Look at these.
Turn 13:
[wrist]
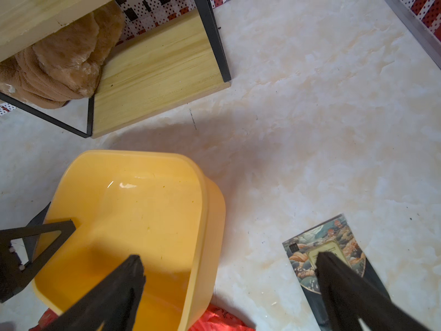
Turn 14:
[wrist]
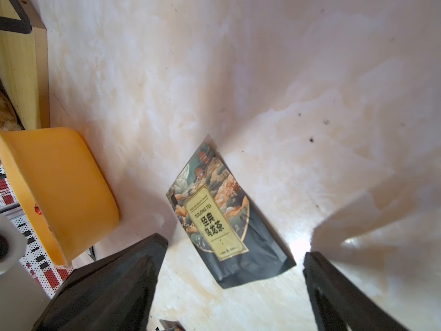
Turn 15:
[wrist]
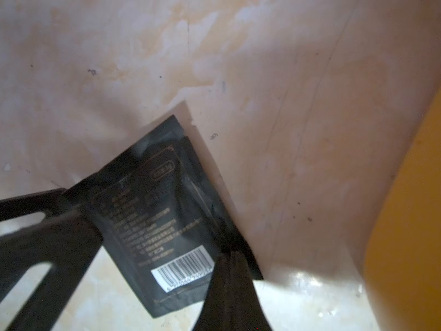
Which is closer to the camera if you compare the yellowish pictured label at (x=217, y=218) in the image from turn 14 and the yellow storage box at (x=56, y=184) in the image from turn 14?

The yellowish pictured label

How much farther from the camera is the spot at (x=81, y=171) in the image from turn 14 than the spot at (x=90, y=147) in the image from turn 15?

9.6 cm

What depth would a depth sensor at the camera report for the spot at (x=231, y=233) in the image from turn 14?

Approx. 13.2 cm

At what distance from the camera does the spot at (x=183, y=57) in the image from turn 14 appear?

Approx. 11.1 cm

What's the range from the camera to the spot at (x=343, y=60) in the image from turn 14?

Approx. 6.6 cm

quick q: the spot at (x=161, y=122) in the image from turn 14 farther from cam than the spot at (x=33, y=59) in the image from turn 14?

No

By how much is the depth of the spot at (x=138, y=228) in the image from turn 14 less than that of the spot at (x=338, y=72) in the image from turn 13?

4.1 cm

